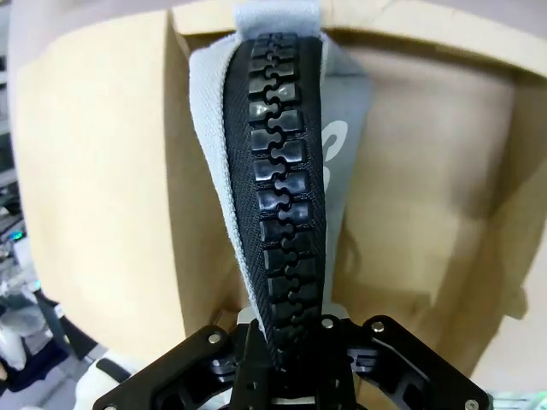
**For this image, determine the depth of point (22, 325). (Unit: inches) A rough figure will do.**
Roughly 62 in

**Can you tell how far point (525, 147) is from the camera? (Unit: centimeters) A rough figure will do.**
Roughly 13 cm

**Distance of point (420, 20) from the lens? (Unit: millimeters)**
Roughly 83 mm

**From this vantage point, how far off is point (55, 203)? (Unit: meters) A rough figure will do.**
Roughly 0.19 m

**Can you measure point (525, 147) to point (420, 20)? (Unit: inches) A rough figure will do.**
Roughly 4 in

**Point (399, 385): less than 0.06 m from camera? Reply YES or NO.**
NO

